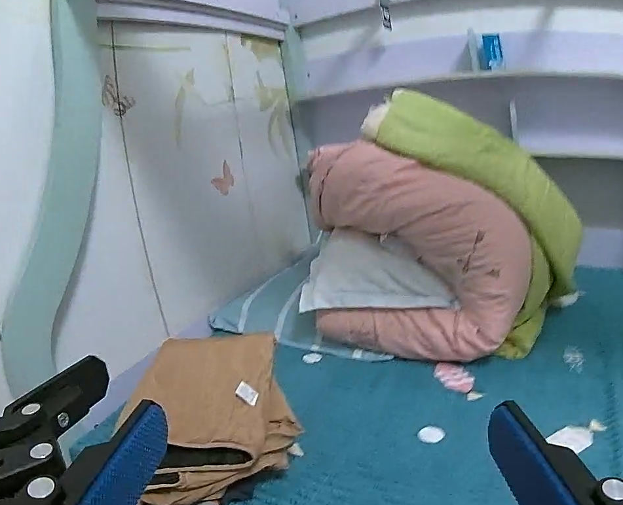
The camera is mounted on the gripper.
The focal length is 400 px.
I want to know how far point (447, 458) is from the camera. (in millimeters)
554 millimeters from the camera.
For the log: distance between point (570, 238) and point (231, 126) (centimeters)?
Around 97.4 centimeters, point to point.
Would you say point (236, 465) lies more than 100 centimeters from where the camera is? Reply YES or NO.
NO
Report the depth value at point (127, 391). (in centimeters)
About 80.8 centimeters from the camera.
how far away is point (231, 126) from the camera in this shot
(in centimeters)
The camera is 114.7 centimeters from point (231, 126).
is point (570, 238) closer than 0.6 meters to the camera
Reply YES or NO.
NO
